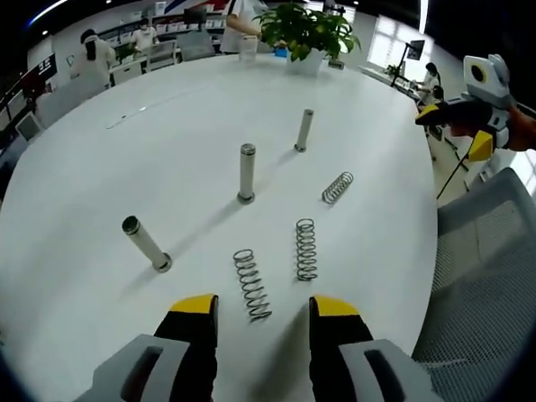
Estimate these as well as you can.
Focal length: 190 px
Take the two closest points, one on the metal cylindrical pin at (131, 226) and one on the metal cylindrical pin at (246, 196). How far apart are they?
83 millimeters
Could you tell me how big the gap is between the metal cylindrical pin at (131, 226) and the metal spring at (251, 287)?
50 millimeters
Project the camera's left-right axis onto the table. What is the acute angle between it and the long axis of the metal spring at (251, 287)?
72 degrees
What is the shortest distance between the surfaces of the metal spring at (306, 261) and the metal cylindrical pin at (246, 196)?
47 millimeters
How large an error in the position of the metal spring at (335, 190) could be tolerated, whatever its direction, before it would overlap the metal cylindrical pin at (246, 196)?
67 millimeters
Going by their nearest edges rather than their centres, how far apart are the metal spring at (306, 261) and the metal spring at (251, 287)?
27 millimeters
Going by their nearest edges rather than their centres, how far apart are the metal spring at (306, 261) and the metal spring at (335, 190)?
29 millimeters
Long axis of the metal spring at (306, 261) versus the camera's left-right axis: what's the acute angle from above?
87 degrees
